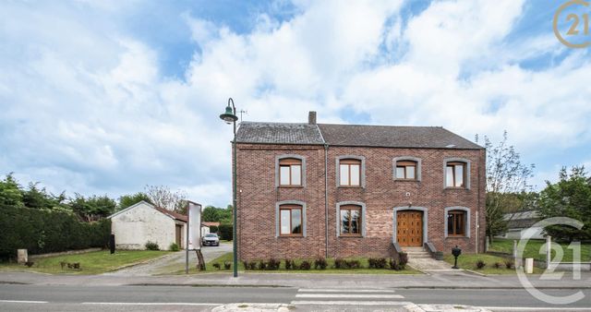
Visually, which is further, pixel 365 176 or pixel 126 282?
pixel 365 176

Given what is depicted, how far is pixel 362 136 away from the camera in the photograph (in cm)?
2200

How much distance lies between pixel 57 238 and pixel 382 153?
21.6m

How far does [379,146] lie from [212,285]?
12.8 m

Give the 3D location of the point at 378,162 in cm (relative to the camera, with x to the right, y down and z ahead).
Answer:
(498, 36, 2048)

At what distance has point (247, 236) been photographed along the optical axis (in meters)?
19.3

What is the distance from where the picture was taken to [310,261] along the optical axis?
16.8 metres

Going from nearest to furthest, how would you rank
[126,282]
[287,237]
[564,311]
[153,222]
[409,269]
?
1. [564,311]
2. [126,282]
3. [409,269]
4. [287,237]
5. [153,222]

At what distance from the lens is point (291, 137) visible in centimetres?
2108

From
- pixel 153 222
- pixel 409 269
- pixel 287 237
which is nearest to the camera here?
pixel 409 269

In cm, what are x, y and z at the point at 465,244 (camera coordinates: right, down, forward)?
(1037, 537, 2069)

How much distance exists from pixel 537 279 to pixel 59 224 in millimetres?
26970

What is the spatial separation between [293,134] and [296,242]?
6.66 m

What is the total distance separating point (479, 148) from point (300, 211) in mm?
11953

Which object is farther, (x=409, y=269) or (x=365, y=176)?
(x=365, y=176)

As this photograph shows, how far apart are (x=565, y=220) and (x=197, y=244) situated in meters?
21.8

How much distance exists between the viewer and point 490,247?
24.2m

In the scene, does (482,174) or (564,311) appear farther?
(482,174)

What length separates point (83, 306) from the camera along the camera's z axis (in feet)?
29.0

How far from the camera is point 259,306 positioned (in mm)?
8586

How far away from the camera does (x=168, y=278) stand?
13.8 metres

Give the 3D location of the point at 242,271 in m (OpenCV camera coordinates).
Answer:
(-2.40, 5.24, 15.38)

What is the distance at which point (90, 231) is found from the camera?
26.4 meters
